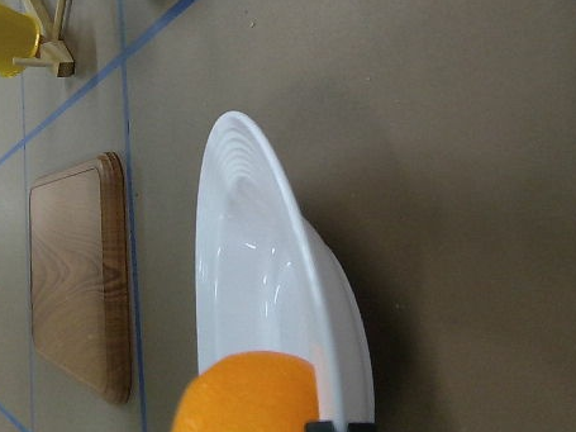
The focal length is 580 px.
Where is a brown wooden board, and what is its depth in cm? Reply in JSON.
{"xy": [79, 265], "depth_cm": 55.9}
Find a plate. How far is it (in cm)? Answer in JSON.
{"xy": [272, 290], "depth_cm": 29.3}
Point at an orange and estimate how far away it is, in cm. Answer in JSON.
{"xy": [256, 398], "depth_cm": 18.2}
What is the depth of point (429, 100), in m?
0.23
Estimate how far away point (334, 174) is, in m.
0.28
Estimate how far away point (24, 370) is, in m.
0.81
